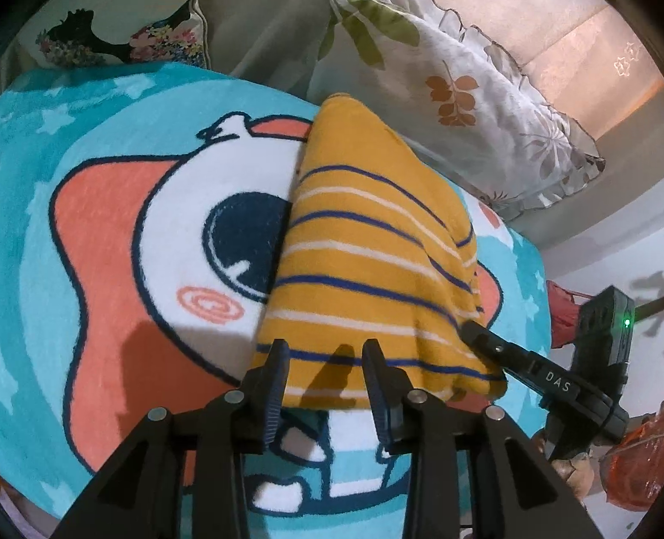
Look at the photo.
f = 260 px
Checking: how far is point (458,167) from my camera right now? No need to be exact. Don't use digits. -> thirteen inches
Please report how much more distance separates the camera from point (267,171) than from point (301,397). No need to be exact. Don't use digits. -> three inches
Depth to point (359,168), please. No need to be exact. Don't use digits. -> seven inches
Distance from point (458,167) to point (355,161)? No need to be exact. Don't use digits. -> nine inches
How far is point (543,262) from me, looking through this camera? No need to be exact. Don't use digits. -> twenty-one inches
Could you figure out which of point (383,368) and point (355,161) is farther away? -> point (355,161)
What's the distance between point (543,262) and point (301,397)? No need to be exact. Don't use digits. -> twenty-eight inches
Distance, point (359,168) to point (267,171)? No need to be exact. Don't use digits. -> three inches
